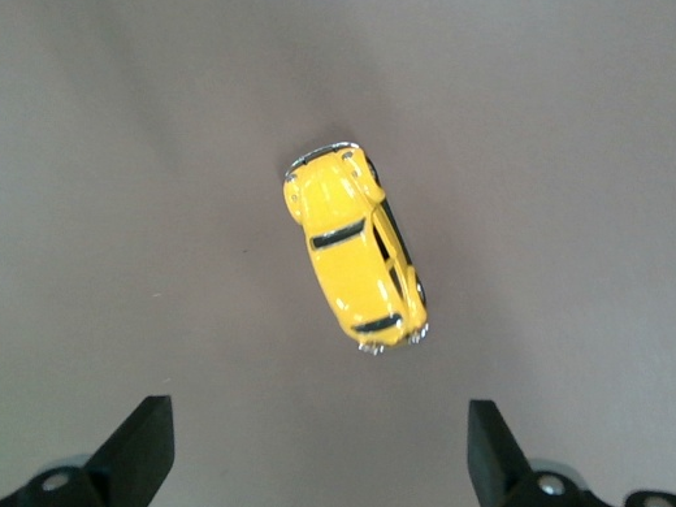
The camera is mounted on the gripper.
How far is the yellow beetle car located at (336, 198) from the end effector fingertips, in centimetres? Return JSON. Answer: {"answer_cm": 11}
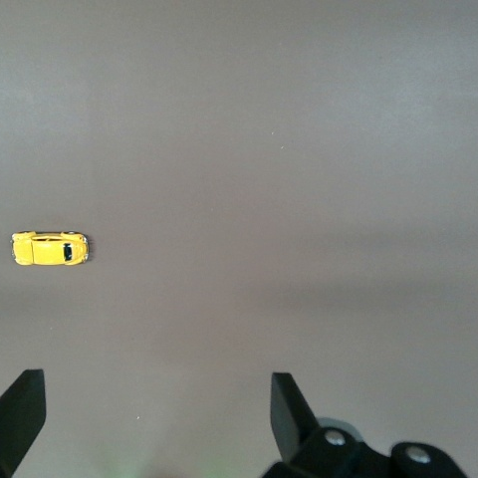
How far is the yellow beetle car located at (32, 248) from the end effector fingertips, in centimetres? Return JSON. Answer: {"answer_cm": 43}
